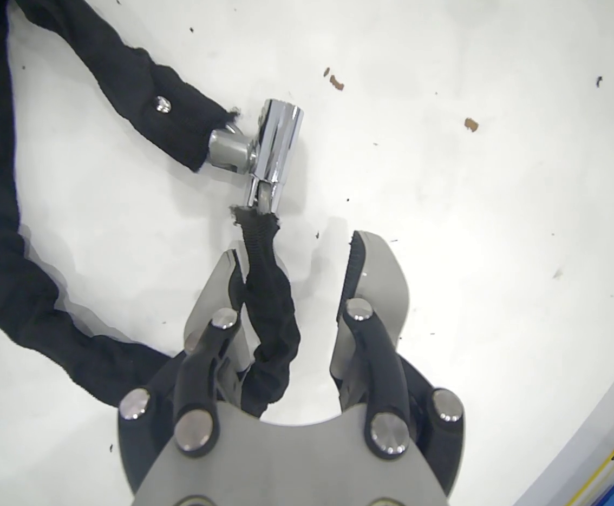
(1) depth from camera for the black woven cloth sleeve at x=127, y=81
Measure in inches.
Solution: 3.9
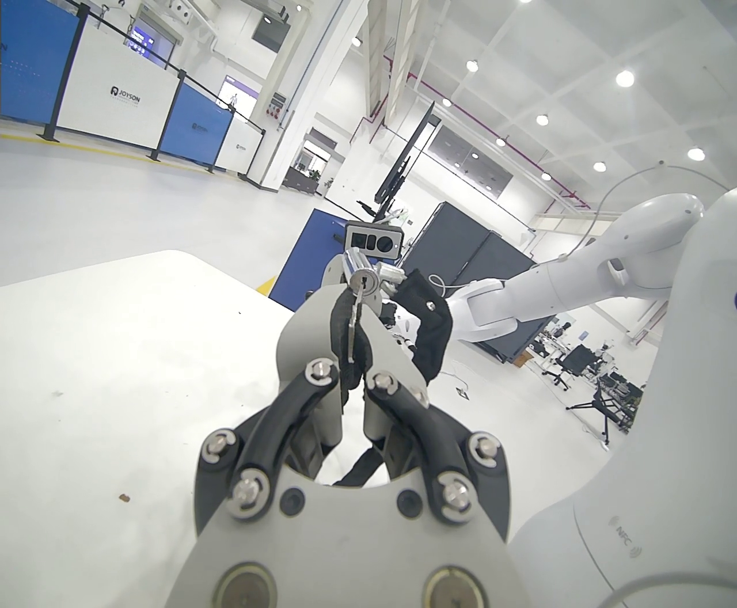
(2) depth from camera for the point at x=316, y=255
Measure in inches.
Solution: 48.0
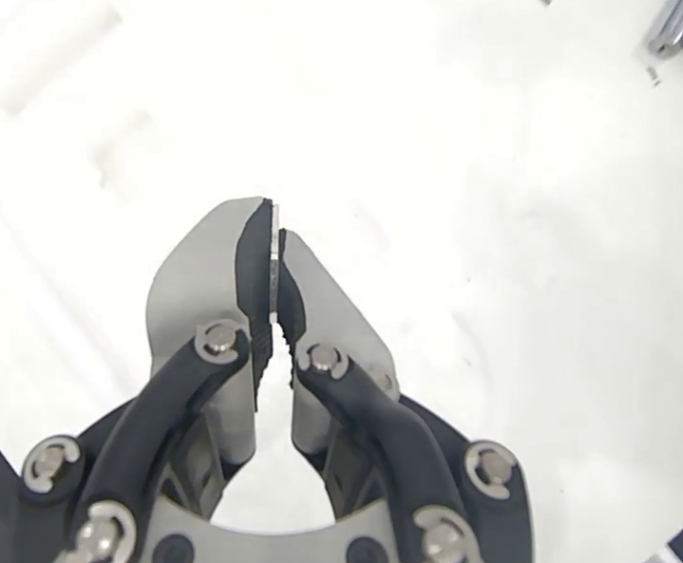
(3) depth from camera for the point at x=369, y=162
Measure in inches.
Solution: 11.2
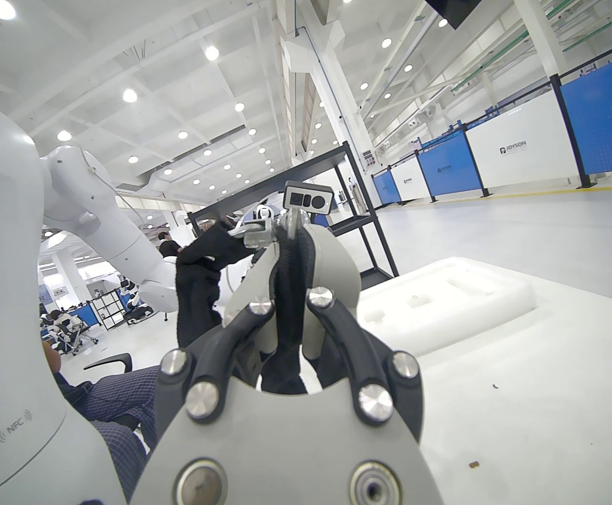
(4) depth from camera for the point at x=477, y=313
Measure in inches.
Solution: 14.4
